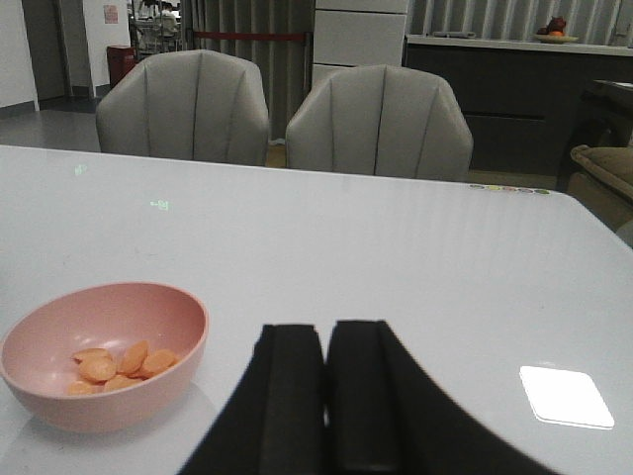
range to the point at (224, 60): 1371 mm
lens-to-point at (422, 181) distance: 884 mm
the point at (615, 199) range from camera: 1318 mm
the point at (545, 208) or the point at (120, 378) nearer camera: the point at (120, 378)
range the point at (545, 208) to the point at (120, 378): 675 mm
